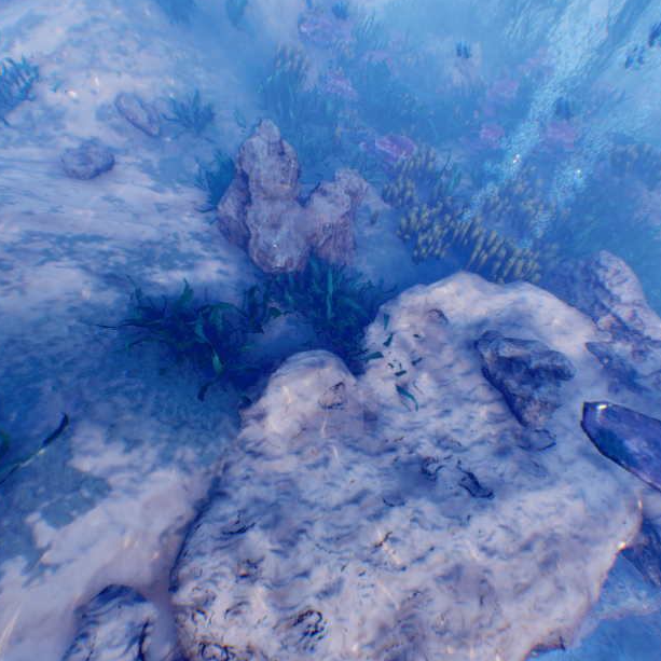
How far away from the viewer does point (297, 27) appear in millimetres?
11504

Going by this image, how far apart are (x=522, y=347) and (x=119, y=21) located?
12670 mm

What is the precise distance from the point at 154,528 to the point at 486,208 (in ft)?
33.4

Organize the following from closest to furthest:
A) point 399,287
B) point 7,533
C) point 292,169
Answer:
point 7,533 → point 292,169 → point 399,287

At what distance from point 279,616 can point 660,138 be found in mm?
20355

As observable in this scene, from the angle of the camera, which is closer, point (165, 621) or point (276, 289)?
point (165, 621)

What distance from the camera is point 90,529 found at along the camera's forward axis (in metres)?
3.71

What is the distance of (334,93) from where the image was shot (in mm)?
11198

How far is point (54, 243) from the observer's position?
565 centimetres

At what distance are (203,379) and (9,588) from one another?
281 cm

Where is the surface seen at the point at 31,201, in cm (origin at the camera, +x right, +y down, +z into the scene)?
(-546, -236, 636)

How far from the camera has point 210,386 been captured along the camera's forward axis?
516cm

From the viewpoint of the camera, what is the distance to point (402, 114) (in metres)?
11.4

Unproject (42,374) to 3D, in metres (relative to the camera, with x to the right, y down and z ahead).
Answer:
(-3.54, 0.55, 4.25)

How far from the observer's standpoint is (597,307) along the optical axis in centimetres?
690

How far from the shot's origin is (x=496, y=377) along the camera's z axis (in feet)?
18.0

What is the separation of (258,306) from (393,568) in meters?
4.57

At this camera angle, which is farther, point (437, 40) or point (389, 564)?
point (437, 40)

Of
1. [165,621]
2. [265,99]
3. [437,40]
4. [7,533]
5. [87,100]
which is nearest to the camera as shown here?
[7,533]

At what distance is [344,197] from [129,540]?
21.9 ft

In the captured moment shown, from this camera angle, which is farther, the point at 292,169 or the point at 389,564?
the point at 292,169

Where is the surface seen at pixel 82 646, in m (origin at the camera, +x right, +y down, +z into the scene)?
(-2.33, 2.97, 3.22)

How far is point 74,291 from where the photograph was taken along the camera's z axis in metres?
5.15
